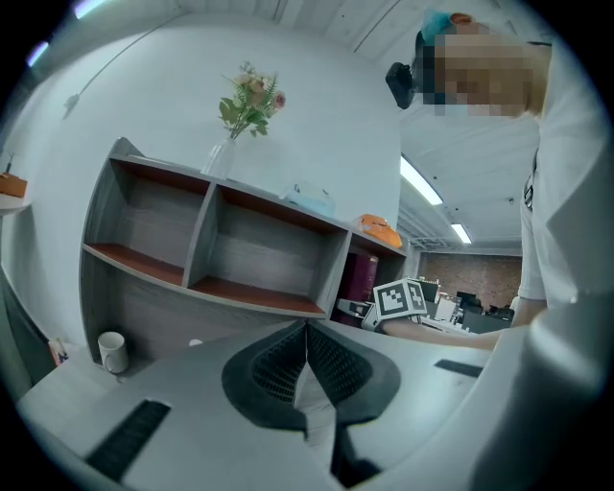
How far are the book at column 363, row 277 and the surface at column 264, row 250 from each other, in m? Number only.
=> 0.271
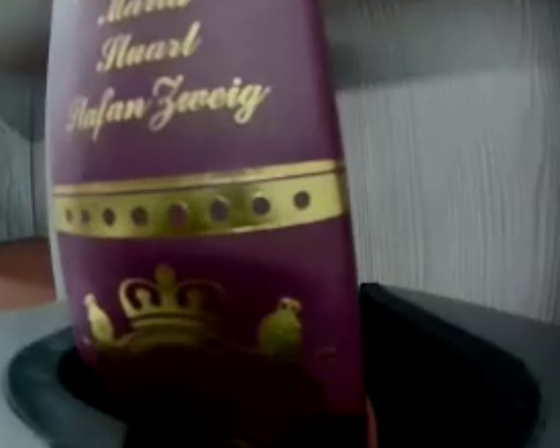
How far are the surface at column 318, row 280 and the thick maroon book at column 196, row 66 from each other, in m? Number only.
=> 0.060
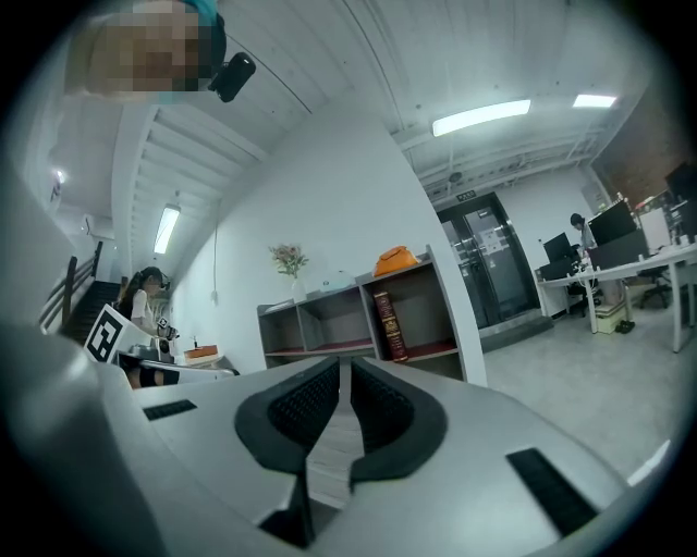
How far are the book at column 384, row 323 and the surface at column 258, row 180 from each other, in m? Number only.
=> 1.660
